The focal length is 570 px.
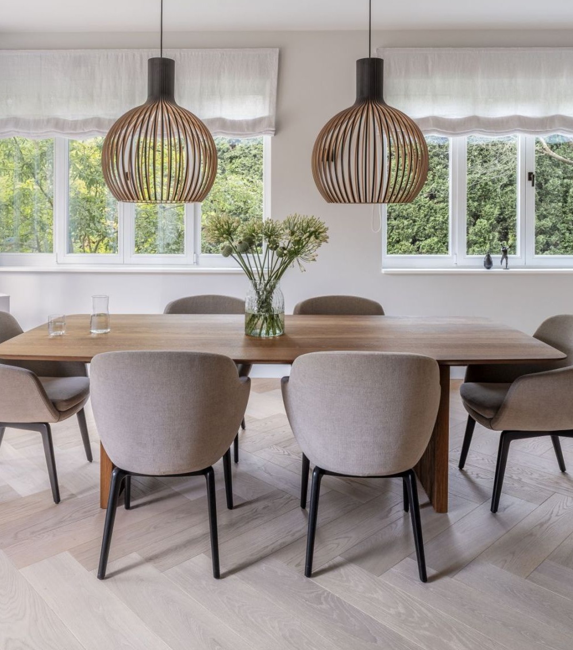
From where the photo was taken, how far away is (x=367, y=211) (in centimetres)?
440

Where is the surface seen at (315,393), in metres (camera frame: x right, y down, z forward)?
(0.09, 0.22, 1.81)

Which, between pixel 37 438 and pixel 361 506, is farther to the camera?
pixel 37 438

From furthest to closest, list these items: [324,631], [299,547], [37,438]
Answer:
[37,438] > [299,547] > [324,631]

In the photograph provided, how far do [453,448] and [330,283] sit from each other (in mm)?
1786

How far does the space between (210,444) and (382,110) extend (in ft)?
5.04

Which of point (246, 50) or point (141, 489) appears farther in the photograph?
point (246, 50)

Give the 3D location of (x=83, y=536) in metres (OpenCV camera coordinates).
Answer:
(-0.76, 0.79, 2.14)

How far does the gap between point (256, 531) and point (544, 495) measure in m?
1.28

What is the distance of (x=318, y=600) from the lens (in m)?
1.79

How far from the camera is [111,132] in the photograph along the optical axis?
2389 millimetres

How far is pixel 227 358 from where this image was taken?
1811mm

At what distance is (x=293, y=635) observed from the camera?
5.36 ft

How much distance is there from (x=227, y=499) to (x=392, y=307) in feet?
8.33

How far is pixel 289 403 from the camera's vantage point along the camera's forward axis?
1.97 m

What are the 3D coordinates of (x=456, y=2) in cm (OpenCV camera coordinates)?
(113, -215, 380)

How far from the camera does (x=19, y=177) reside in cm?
453

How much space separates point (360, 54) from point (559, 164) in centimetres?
178

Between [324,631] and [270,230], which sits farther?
[270,230]

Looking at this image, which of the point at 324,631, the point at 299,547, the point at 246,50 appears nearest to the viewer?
the point at 324,631

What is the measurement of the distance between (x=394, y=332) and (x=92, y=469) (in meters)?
1.57

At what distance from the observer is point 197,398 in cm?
178

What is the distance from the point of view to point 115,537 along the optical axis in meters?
2.14
